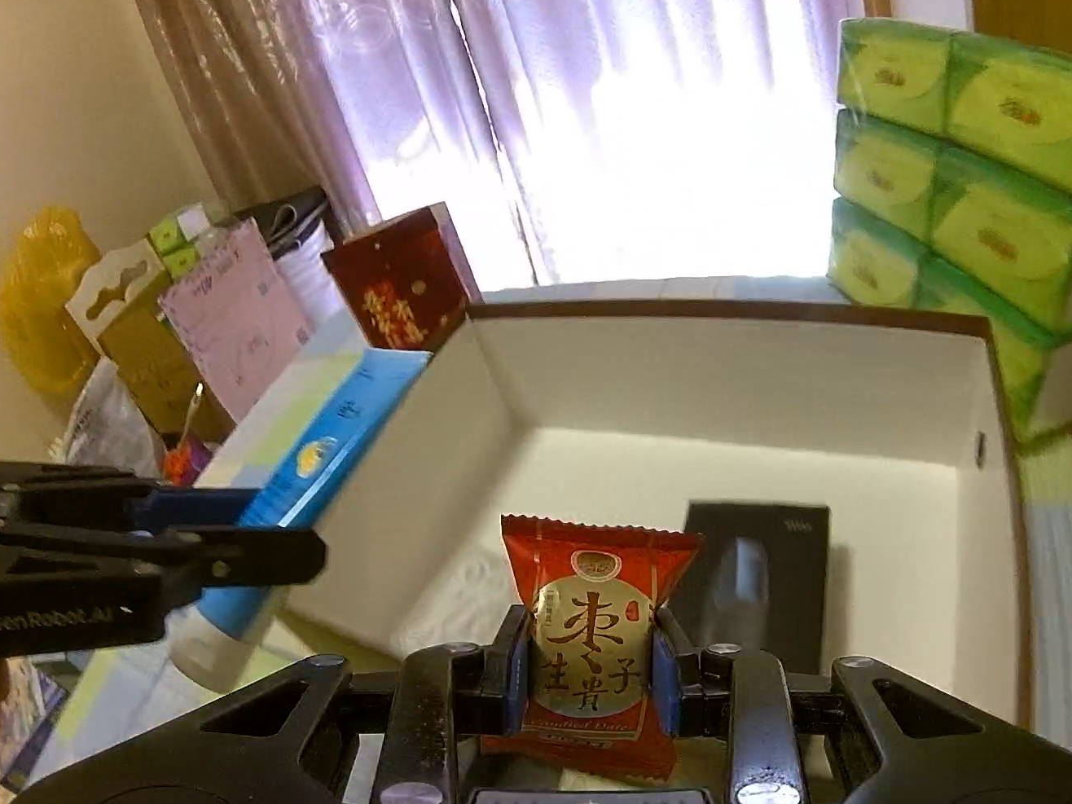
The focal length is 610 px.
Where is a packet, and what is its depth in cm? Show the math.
Position in the image: (592, 587)
Edge pixels: (573, 768), (601, 527)
Apparent size = √((601 - 573)² + (768 - 527)²) = 243 px
Real size ≈ 5.4 cm
Depth = focal length · real size / apparent size = 610 · 5.4 / 243 = 13.6 cm
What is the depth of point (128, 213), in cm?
133.8
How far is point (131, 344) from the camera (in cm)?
99.6
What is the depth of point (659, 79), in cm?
111.3
